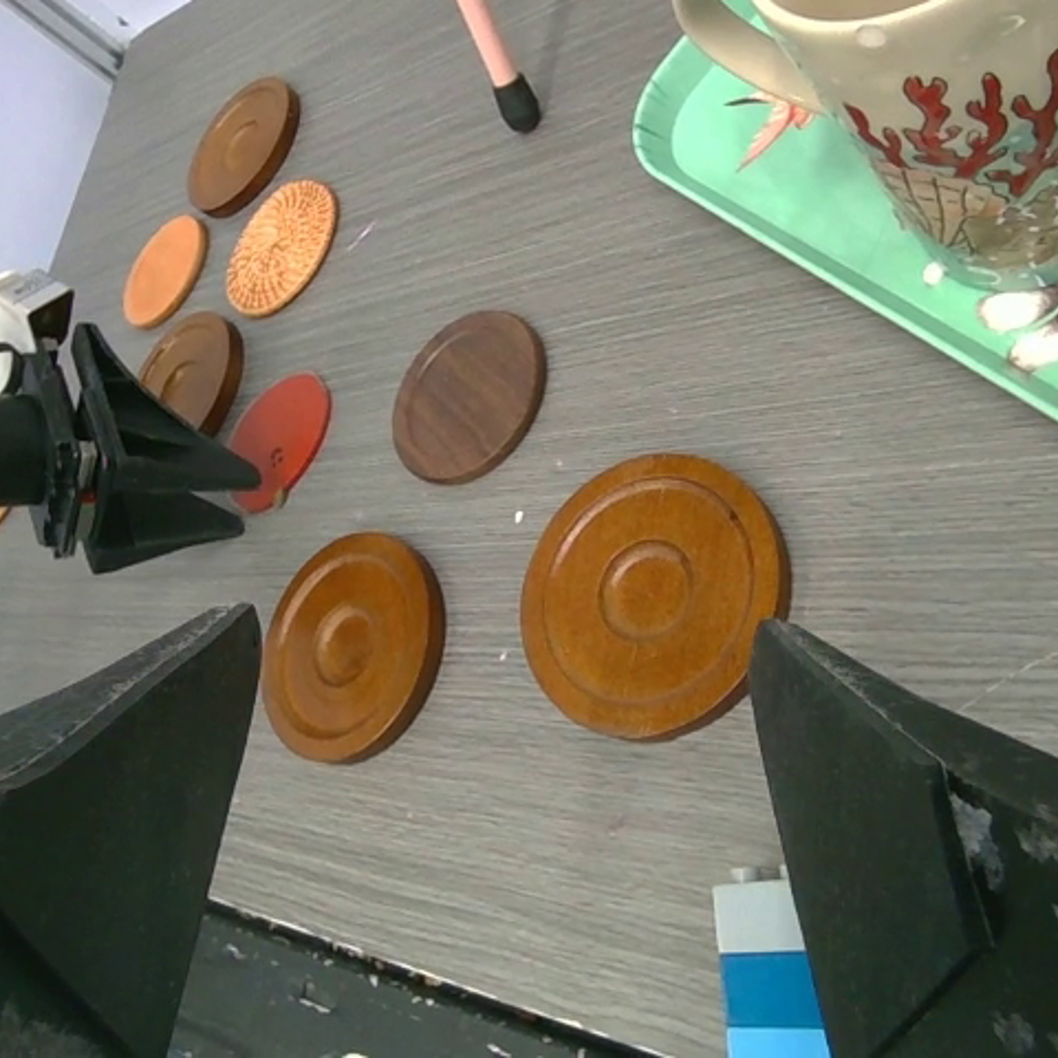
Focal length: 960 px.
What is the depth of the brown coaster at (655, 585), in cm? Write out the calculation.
Physical size: about 10.8 cm
Edges: (584, 723), (722, 467)
Size in pixels = sqrt((722 - 584)^2 + (723 - 467)^2) = 291 px
Depth = focal length * physical size / size in pixels = 960 * 10.8 / 291 = 35.6 cm
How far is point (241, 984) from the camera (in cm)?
42.7
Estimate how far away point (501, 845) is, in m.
0.371
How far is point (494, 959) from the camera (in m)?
0.355
